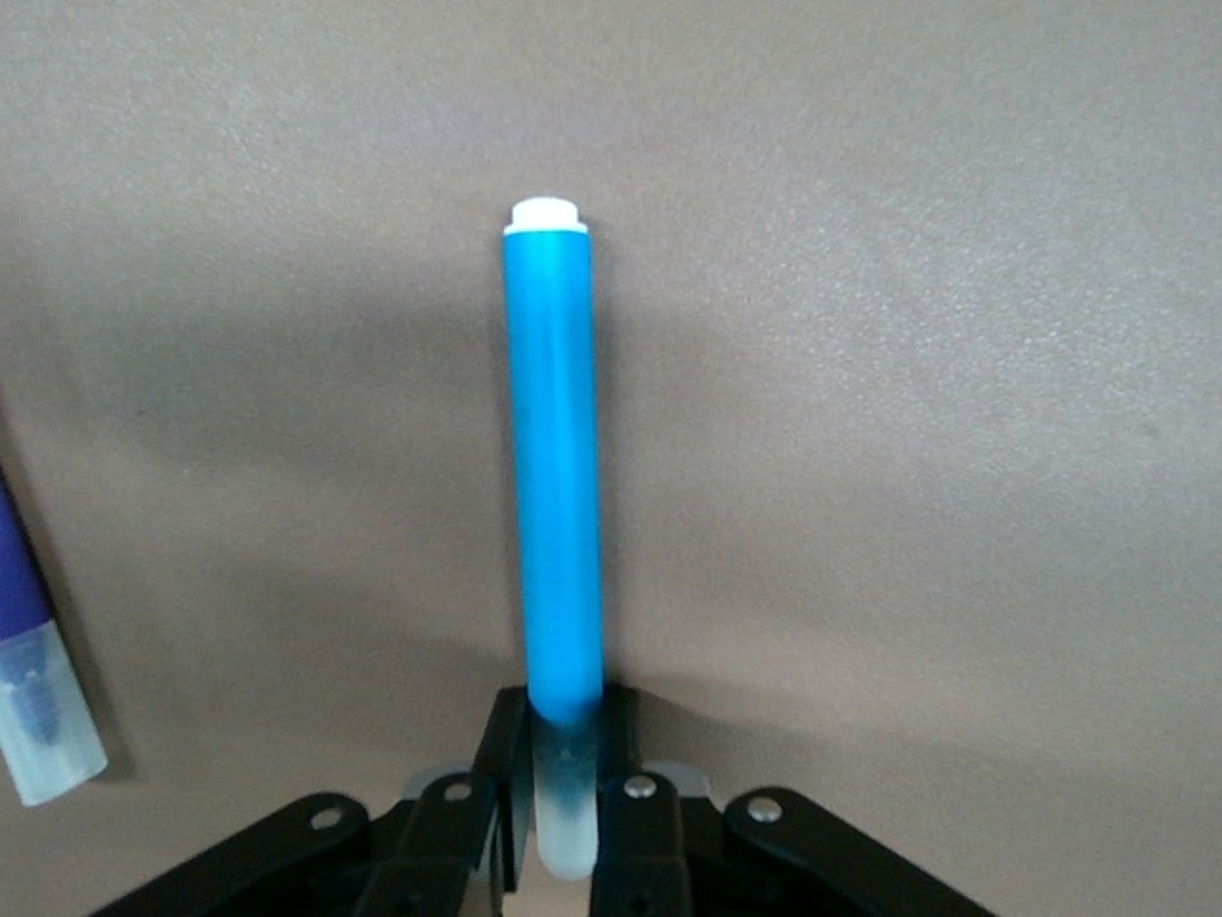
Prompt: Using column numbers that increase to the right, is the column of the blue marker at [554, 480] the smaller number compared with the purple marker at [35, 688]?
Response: no

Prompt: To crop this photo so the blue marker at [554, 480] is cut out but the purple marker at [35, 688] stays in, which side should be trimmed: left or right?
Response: right

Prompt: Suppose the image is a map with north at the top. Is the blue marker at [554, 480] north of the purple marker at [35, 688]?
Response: yes

